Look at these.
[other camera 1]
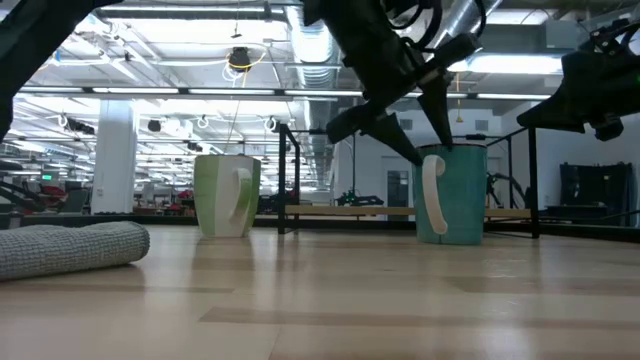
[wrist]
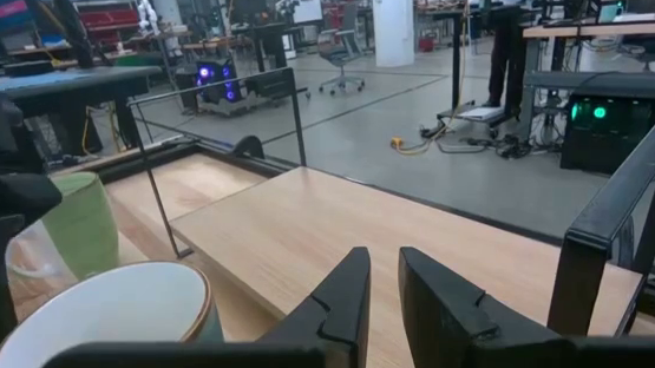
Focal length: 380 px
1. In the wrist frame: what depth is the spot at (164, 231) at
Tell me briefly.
Somewhere near 50 cm.
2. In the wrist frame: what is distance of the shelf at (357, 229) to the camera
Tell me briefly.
Maybe 37 cm.
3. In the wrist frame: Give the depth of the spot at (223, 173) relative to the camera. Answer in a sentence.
The depth is 68 cm.
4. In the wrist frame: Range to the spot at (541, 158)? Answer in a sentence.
It's about 253 cm away.
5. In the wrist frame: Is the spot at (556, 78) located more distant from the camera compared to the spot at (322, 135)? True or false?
false
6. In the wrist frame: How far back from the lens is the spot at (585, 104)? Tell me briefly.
Close to 222 cm.
